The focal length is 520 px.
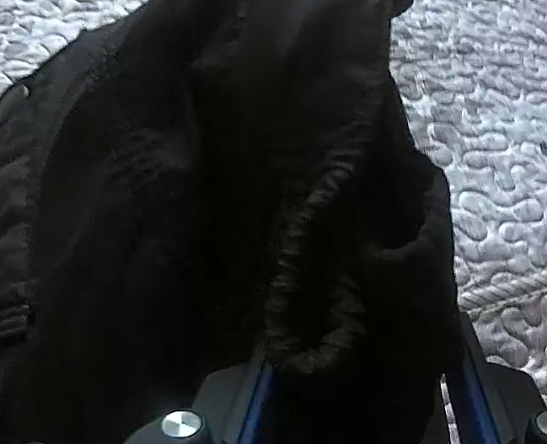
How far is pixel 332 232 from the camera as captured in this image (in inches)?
3.94

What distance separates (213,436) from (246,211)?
51mm

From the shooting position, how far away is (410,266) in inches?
3.69

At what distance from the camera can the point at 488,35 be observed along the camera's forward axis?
38.6cm

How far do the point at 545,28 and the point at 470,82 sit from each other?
5.27 inches

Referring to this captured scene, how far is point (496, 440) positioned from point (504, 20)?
0.427 m

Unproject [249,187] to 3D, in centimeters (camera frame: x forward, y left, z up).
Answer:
(11.2, 0.5, 0.7)

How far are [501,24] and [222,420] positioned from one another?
1.405 ft

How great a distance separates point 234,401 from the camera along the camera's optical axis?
0.086 m

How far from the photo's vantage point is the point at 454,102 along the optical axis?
1.111ft

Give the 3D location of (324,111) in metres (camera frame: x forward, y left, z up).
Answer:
(0.100, -0.010, 0.022)

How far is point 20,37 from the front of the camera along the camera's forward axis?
1.169ft

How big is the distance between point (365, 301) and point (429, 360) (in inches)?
0.69

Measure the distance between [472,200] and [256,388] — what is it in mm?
258

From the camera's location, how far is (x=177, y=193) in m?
0.116

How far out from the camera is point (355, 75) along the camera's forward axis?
0.318ft

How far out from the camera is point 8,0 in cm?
38.2

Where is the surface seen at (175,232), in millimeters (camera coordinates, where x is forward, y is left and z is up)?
(117, 22, -2)
